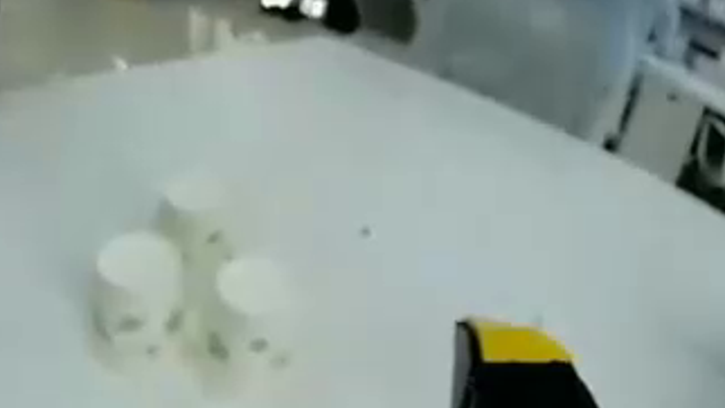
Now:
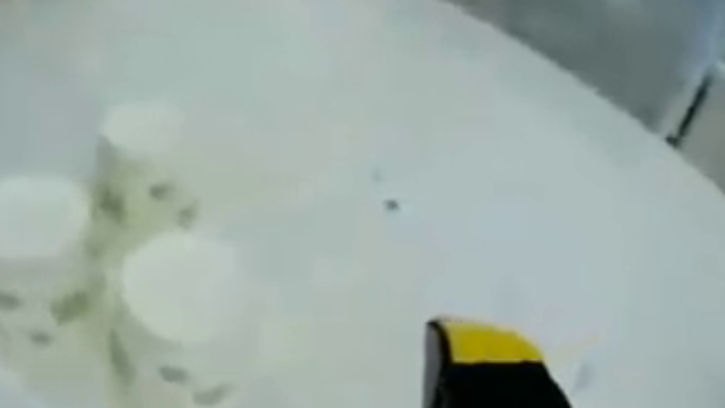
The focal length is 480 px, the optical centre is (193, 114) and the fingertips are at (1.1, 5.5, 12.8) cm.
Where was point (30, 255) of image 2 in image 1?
[148, 285]
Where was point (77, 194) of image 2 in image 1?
[169, 241]
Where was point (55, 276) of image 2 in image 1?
[167, 298]
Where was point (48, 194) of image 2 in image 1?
[149, 242]
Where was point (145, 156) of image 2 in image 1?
[198, 213]
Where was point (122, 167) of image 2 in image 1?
[180, 224]
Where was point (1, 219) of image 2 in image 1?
[120, 260]
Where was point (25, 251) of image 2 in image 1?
[144, 282]
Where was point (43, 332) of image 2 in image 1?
[156, 345]
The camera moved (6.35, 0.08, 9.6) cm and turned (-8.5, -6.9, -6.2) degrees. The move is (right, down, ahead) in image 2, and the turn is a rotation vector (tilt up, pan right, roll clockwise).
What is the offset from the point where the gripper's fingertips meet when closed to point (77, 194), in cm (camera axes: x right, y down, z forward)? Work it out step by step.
In image 1: (169, 241)
Lens distortion: small
Corrected for the turn = (169, 241) rotated by (8.5, 6.9, 6.2) degrees = (217, 167)
Parallax in x = 217 − 77 = 140 px
Pixels from centre = 217 − 193 = 24 px
Depth = (focal length × move right − pixels from centre × move ahead) ÷ parallax = (480 × 6.35 − 24 × 9.6) ÷ 140 = (3048 − 230.4) ÷ 140 = 2817.6 ÷ 140 = 20.1 cm
Right of the camera ≈ -5.0 cm
Down from the camera ≈ 3.5 cm
Offset = (right, down, depth) − fingertips = (-5.0, 3.5, 20.1) − (1.1, 5.5, 12.8) = (-6.1, -2.0, 7.3) cm
Between the fingers? no
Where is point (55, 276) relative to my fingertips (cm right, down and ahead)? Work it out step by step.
In image 1: (167, 298)
Lens distortion: noticeable, but triangulation still works here
Corrected for the turn = (167, 298) rotated by (8.5, 6.9, 6.2) degrees = (210, 219)
Parallax in x = 210 − 55 = 155 px
Pixels from centre = 210 − 193 = 17 px
Depth = (focal length × move right − pixels from centre × move ahead) ÷ parallax = (480 × 6.35 − 17 × 9.6) ÷ 155 = (3048 − 163.2) ÷ 155 = 2884.8 ÷ 155 = 18.6 cm
Right of the camera ≈ -5.8 cm
Down from the camera ≈ 6.7 cm
Offset = (right, down, depth) − fingertips = (-5.8, 6.7, 18.6) − (1.1, 5.5, 12.8) = (-6.9, 1.2, 5.8) cm
Between the fingers? no
